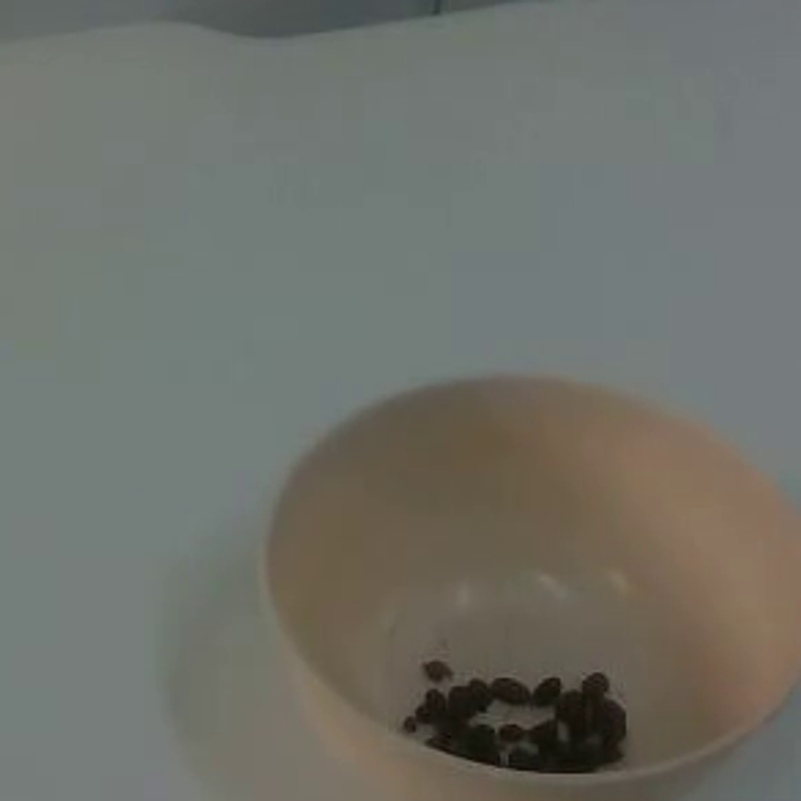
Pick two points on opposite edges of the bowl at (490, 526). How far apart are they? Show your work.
Real span ~ 14.5 cm
Opposite edges: (305, 702), (771, 485)
Apparent span = sqrt((771 - 305)**2 + (702 - 485)**2) = 514 px
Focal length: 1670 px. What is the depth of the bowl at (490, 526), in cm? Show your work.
Depth = focal length * real span / apparent span = 1670 * 14.5 / 514 = 47.1 cm
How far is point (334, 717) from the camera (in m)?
0.429
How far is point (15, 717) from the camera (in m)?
0.496
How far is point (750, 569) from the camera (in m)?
0.465
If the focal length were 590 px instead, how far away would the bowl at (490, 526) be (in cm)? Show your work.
Depth = focal length * real span / apparent span = 590 * 14.5 / 514 = 16.6 cm
